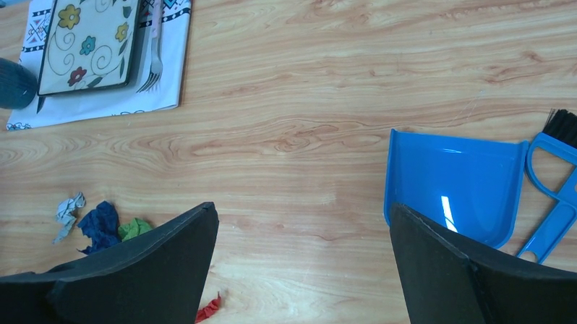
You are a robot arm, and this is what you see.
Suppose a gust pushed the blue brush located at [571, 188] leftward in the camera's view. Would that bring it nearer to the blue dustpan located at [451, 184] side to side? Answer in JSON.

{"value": "yes"}

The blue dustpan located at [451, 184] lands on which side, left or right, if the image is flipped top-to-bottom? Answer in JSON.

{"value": "right"}

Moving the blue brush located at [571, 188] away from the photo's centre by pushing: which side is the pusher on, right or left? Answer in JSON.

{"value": "left"}

